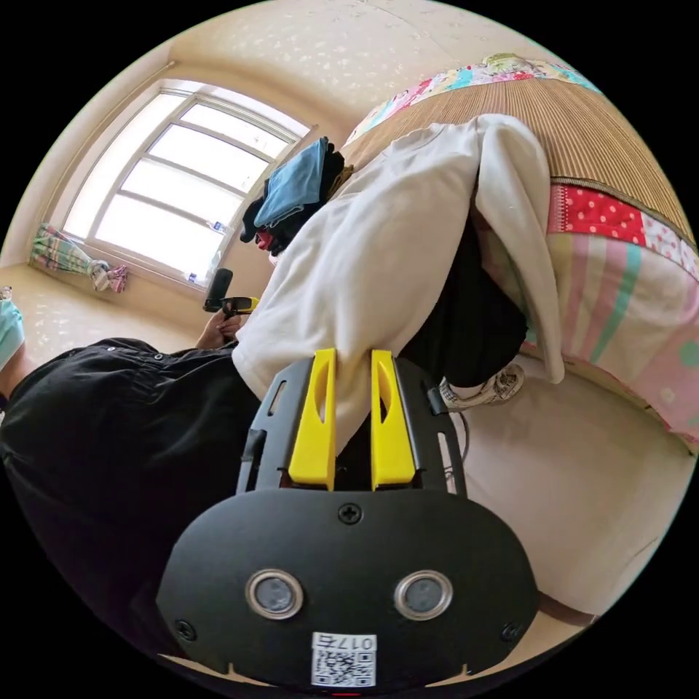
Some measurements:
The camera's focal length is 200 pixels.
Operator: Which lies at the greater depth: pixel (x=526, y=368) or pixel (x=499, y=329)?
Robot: pixel (x=526, y=368)
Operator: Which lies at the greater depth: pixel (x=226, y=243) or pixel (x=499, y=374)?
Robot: pixel (x=226, y=243)
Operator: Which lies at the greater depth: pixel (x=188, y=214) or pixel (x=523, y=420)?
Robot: pixel (x=188, y=214)
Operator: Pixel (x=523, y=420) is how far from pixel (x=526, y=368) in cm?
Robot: 19.2 centimeters
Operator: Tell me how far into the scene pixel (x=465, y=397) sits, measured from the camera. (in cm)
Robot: 53.3 centimeters
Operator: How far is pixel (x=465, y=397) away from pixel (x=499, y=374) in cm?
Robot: 12.7 centimeters
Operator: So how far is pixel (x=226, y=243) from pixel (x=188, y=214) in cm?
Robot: 53.6 centimeters
